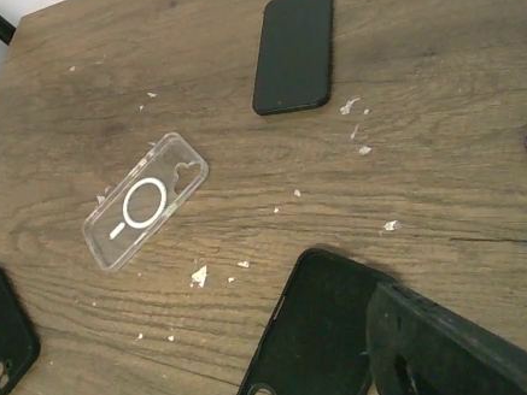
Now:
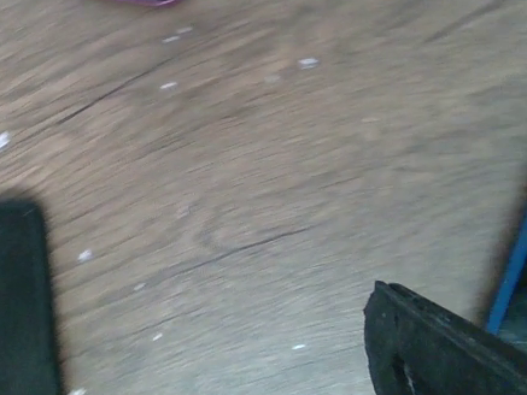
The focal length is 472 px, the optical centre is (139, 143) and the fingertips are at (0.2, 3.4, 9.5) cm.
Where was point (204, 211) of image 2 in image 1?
out of view
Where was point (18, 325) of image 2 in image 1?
[335, 368]
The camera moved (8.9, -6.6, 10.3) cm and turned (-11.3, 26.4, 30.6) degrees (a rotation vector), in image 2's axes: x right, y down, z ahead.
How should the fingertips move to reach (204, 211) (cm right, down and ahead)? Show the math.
Match in image 1: out of view, so can't triangulate
Depth by eye ≈ 24.2 cm
Right of the camera = (x - centre x) × depth / focal length = (204 - 139) × 24.2 / 472 = 3.3 cm
Down from the camera = (y - centre y) × depth / focal length = (211 - 143) × 24.2 / 472 = 3.5 cm
From the fingertips = (right, down, depth) - fingertips = (3.3, 3.5, 24.2) - (0.2, 3.4, 9.5) = (3.1, 0.1, 14.7) cm
Is that point where the fingertips would close? no
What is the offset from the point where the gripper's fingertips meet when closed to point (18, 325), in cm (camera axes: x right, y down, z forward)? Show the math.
Match in image 1: (335, 368)
Lens distortion: small
With the camera's turn undone = (335, 368) rotated by (11.3, -26.4, -30.6) degrees = (162, 191)
Parallax in x = 162 - 18 = 144 px
Pixels from centre = 162 - 139 = 23 px
Depth = (focal length × move right - pixels from centre × move ahead) / parallax = (472 × 8.9 - 23 × 10.3) / 144 = (4200.8 - 236.9) / 144 = 3963.9 / 144 = 27.5 cm
Right of the camera = (x - centre x) × depth / focal length = (18 - 139) × 27.5 / 472 = -7.0 cm
Down from the camera = (y - centre y) × depth / focal length = (325 - 143) × 27.5 / 472 = 10.6 cm
From the fingertips = (right, down, depth) - fingertips = (-7.0, 10.6, 27.5) - (0.2, 3.4, 9.5) = (-7.2, 7.2, 18.0) cm
Is that point where the fingertips would close? no
